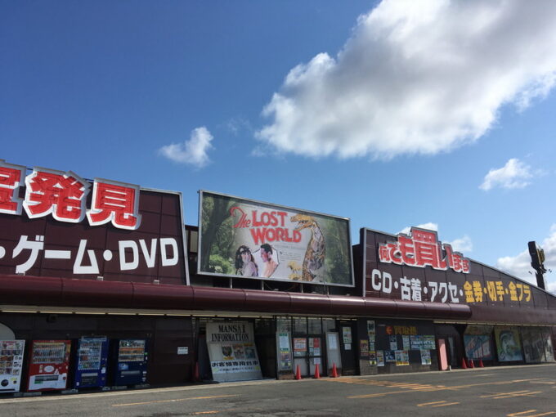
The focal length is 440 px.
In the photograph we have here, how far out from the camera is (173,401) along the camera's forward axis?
13.9m

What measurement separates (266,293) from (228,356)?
4.08 metres

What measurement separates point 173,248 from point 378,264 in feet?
45.0

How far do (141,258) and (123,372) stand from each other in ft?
15.7

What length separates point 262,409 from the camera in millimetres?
12102

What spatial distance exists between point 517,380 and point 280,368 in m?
11.3

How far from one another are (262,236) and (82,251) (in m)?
9.14

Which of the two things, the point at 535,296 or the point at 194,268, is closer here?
the point at 194,268

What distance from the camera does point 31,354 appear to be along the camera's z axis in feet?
54.3

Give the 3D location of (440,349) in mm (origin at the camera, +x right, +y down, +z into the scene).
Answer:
(10816, 9400, 29125)

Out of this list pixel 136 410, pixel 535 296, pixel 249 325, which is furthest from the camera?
pixel 535 296

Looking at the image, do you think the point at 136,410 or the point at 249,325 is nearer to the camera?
the point at 136,410

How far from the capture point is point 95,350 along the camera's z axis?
17766mm

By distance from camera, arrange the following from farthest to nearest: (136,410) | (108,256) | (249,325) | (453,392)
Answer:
1. (249,325)
2. (108,256)
3. (453,392)
4. (136,410)

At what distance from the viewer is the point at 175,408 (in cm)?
1223

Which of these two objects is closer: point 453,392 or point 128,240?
point 453,392

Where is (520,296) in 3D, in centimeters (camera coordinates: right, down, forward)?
(2174, 788, 3919)

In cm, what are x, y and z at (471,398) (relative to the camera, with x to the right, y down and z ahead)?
(629, 618, 1422)

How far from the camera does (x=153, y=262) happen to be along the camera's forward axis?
1984 cm

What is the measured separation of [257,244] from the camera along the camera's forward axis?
23328 mm

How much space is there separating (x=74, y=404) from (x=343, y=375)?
48.2ft

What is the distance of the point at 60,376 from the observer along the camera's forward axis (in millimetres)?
16891

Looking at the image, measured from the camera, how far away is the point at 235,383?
2002 cm
